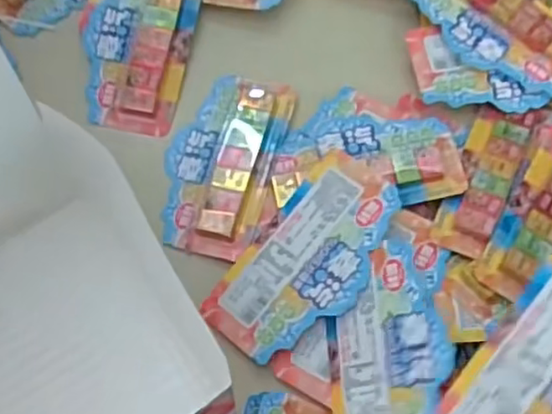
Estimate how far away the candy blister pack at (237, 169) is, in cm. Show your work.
Edge pixels: (245, 79), (196, 254)
Actual size ≈ 13.2 cm
Size in the image = √((245 - 196)² + (254 - 79)²) = 182 px
Focal length ≈ 640 px
Distance from the camera = focal length · actual size / size in the image = 640 · 13.2 / 182 = 46.4 cm
